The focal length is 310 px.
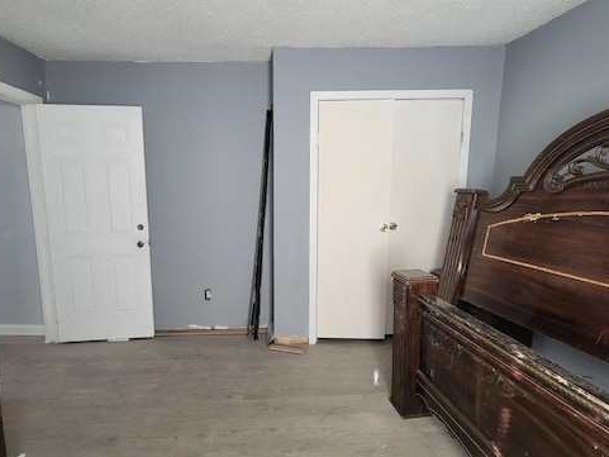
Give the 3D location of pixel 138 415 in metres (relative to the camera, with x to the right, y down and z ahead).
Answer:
(-0.97, 1.09, 1.72)

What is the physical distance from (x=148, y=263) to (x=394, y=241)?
6.74 ft

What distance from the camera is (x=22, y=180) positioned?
2297 millimetres

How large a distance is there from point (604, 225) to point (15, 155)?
3.64 meters

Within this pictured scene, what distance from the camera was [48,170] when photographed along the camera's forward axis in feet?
7.29

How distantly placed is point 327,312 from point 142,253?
5.33 feet

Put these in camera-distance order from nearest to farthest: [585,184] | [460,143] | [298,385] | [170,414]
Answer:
[585,184]
[170,414]
[298,385]
[460,143]

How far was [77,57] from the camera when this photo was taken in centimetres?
227

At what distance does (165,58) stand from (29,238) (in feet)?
6.14

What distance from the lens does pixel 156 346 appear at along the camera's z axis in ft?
8.16

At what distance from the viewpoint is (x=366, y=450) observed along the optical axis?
1631 millimetres

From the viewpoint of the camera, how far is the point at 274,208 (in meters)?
2.49

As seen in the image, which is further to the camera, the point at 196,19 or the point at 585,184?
the point at 196,19

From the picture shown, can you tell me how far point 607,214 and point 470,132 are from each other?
1.41 metres

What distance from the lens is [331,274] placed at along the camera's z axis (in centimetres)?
264

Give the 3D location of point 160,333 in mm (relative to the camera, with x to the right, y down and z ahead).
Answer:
(-1314, 949, 2692)

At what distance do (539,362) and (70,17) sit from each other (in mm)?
2789

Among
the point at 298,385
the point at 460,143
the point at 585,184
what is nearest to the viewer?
the point at 585,184

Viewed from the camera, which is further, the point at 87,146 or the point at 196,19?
the point at 87,146

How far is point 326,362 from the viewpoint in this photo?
7.85 feet

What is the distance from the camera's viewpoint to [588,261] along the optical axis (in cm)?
141

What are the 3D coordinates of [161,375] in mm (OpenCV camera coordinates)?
(-1014, 1031, 2095)

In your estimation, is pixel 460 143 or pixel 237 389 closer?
pixel 237 389
